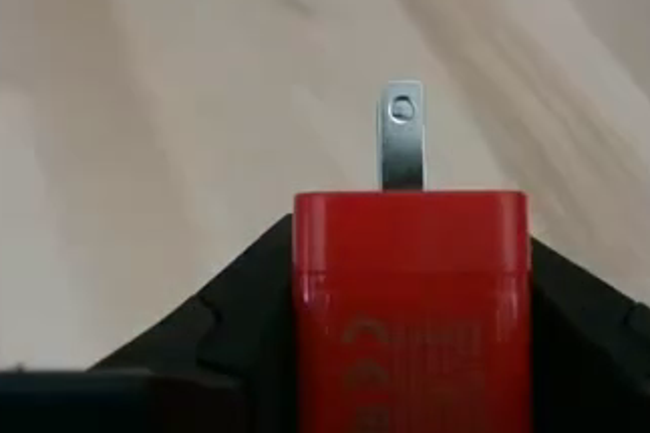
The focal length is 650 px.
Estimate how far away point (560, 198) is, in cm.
18.4
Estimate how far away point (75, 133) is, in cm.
23.5
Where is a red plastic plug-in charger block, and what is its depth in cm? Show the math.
Location: (411, 256)
Endpoints: (298, 339), (530, 339)
Span in the image = 530 − 298 = 232 px
True span ≈ 2.6 cm
Distance from the camera = focal length × true span ÷ span in the image = 650 × 2.6 ÷ 232 = 7.3 cm
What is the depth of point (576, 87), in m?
0.193
